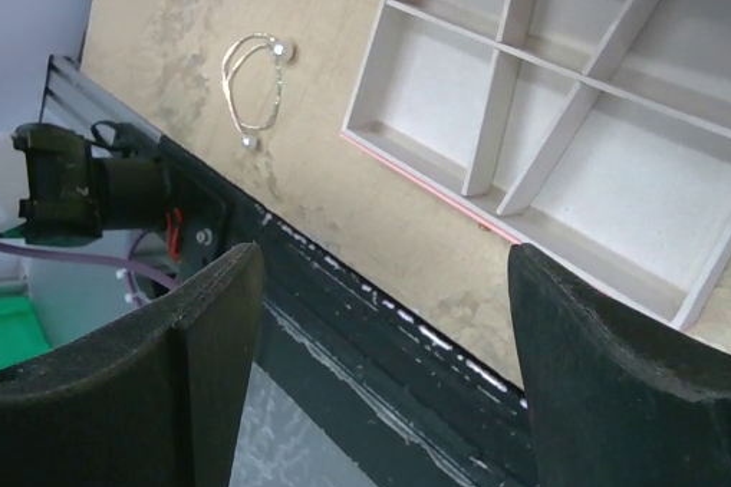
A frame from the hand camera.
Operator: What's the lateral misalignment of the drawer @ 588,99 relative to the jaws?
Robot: Right by 3.8 inches.
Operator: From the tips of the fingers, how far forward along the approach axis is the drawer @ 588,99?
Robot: Around 5.4 inches.
